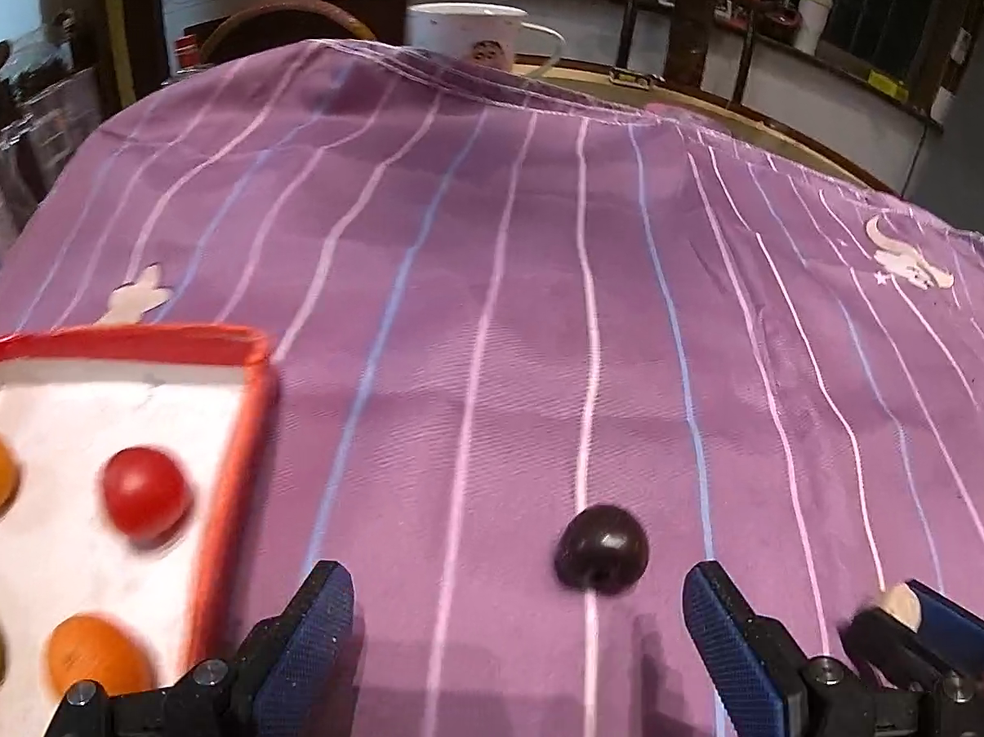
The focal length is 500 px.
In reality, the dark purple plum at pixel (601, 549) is three centimetres wide.
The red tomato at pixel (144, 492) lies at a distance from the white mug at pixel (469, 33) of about forty centimetres.
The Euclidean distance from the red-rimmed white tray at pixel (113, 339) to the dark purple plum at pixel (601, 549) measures twenty-one centimetres.
